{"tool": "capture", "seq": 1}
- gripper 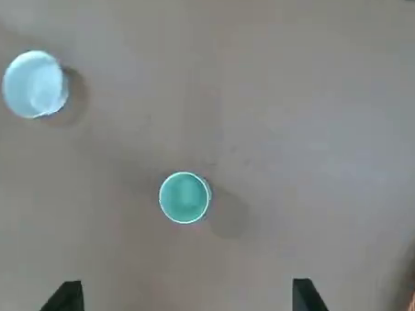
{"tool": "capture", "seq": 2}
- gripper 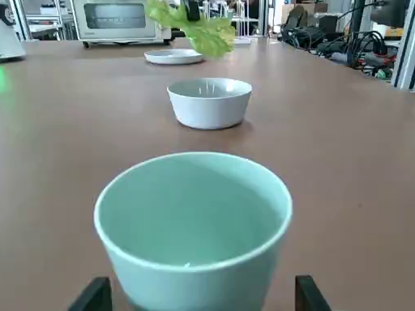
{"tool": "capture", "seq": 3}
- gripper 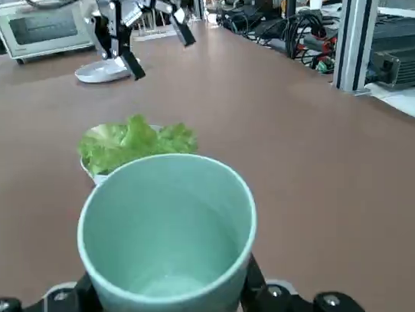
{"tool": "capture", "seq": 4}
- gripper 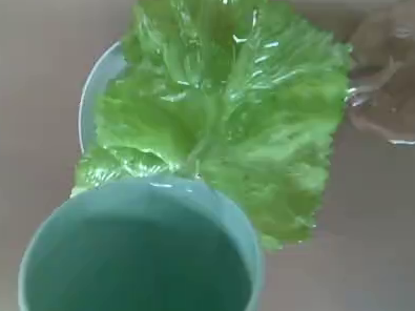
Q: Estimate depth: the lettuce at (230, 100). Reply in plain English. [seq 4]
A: It's about 17.9 cm away.
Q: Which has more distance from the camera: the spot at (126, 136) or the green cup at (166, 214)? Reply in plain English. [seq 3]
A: The farther one is the spot at (126, 136).
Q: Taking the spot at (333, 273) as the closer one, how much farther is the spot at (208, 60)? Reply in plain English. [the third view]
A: 58.8 cm farther.
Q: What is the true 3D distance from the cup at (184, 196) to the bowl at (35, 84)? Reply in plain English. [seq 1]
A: 35.9 cm
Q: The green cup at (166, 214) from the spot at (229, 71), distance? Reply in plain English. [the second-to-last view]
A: It comes to 63.4 cm.
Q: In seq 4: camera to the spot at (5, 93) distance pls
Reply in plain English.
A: Maybe 31.5 cm.
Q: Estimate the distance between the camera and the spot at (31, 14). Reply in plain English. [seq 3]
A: I'd say 103.1 cm.
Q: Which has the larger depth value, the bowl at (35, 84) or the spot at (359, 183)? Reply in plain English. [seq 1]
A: The bowl at (35, 84).
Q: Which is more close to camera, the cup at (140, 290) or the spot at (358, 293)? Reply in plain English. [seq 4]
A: Closer: the cup at (140, 290)
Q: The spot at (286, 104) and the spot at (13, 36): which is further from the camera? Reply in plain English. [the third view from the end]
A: The farther one is the spot at (13, 36).
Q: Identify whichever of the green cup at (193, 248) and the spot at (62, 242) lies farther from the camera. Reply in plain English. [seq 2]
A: I think the spot at (62, 242).
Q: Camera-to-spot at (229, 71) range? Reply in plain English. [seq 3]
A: The camera is 73.2 cm from the spot at (229, 71).
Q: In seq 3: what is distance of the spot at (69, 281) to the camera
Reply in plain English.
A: 26.2 cm.
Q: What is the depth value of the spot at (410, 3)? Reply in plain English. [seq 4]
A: Somewhere near 19.5 cm.
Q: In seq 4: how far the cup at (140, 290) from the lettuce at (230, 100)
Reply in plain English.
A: Around 8.8 cm.
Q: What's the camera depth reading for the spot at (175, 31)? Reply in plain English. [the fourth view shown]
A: Somewhere near 18.3 cm.
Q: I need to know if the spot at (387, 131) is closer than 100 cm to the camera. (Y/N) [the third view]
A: Y.
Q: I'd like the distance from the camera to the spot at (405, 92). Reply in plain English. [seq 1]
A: Depth: 54.8 cm.
